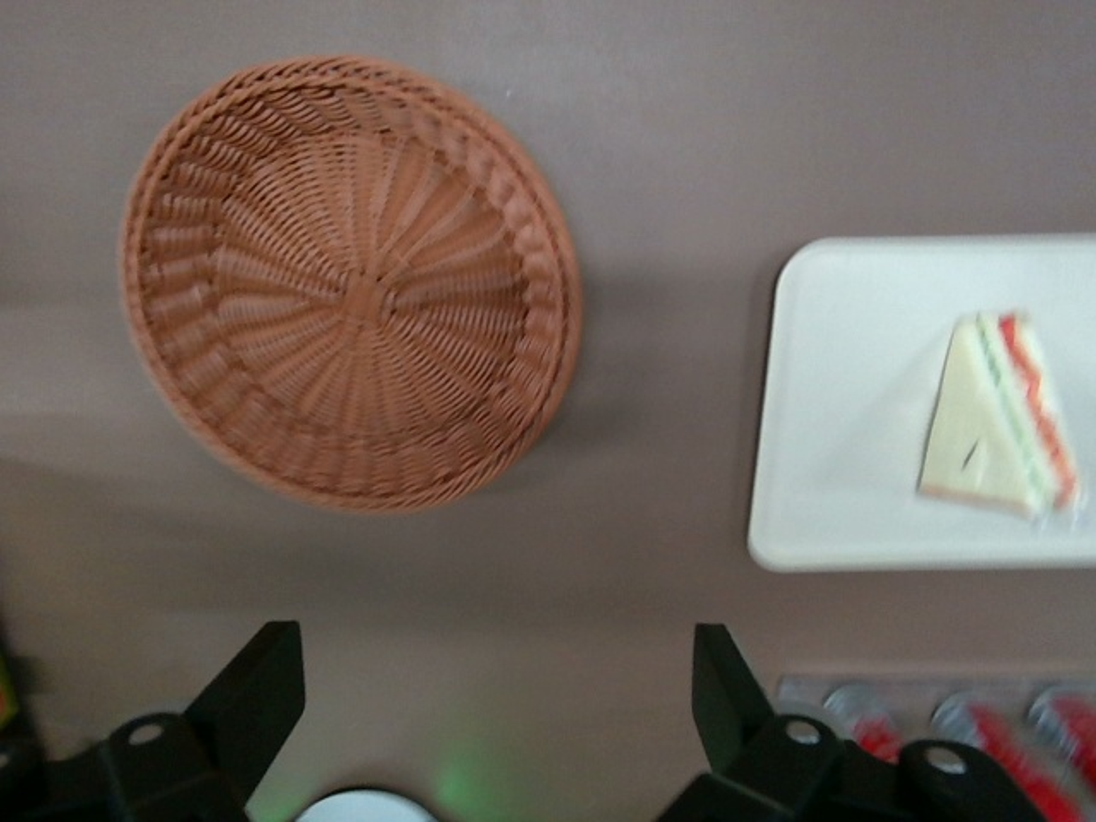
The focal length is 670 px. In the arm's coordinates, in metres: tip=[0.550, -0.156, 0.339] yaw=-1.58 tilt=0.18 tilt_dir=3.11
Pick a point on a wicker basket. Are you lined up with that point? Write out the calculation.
Wicker basket: at (351, 273)
Going straight down, the gripper lands at: (532, 344)
Error right in the image ≈ -0.124 m
Error up in the image ≈ 0.047 m
Image right, in the arm's axes = (cos(yaw), sin(yaw)) = (cos(-1.58), sin(-1.58)) = (-0.009, -1.000)
Image up, in the arm's axes = (-sin(yaw), cos(yaw)) = (1.000, -0.009)
Move = error right × image right + error up × image up = -0.124 × (-0.009, -1.000) + 0.047 × (1.000, -0.009) = (0.048, 0.124) m
Target = tip + move = (0.550, -0.156) + (0.048, 0.124) = (0.598, -0.032) m
Distance to move = √(0.048² + 0.124²) = 0.133 m
Lined up (within 0.02 m)? 0.133 ≥ 0.02, so no
